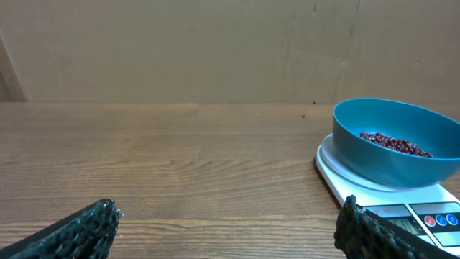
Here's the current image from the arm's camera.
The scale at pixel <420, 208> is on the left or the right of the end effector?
Right.
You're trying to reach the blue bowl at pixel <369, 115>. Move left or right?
Right.
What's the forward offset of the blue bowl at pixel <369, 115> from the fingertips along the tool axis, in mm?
298 millimeters.
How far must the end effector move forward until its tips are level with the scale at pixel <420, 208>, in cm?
14.8 centimeters.
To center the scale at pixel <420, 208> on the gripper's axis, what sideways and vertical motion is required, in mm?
Right: 240 millimeters / down: 146 millimeters.
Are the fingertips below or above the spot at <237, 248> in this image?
Above.
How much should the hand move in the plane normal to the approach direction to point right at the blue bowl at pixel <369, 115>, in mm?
Right: 238 millimeters / down: 80 millimeters.
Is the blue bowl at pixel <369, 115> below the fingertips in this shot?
No.
